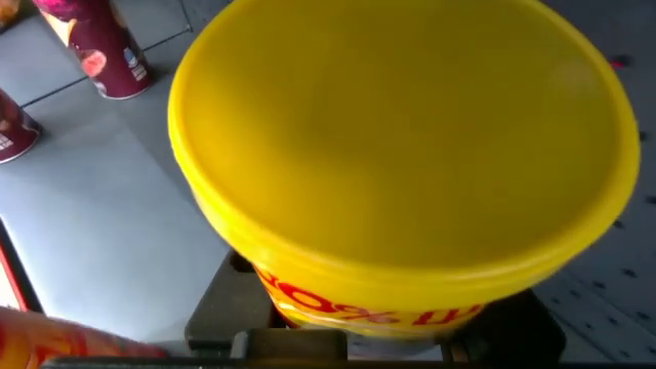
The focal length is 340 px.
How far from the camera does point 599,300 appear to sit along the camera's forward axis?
0.221 meters

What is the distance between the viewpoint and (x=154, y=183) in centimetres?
32.7

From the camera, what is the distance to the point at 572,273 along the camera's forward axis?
8.85 inches

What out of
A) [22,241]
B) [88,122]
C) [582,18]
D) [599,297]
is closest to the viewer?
[582,18]

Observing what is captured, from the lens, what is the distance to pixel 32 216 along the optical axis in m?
0.304

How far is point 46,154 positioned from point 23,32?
0.267m

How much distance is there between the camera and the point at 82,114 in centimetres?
37.7

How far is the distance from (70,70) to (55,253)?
0.267 meters

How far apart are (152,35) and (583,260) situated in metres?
0.542

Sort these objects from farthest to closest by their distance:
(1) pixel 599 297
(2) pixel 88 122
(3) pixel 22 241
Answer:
(2) pixel 88 122 > (3) pixel 22 241 > (1) pixel 599 297

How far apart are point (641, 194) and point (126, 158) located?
0.404 m

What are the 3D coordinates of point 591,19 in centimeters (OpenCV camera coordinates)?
(11.3, -7.0, 14.0)

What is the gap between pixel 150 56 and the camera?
43.1cm

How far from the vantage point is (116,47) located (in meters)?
0.337

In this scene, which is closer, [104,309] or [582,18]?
[582,18]

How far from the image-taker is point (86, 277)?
10.75 inches

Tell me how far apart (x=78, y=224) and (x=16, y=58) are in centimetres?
30.5

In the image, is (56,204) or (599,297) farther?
(56,204)

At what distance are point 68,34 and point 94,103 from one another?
0.092 meters

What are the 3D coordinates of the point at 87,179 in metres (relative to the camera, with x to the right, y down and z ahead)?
(-0.234, -0.005, 0.328)

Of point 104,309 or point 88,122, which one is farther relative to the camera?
point 88,122

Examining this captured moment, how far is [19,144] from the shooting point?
340 millimetres

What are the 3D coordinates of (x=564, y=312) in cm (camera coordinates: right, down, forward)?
(18.0, 9.6, 25.1)
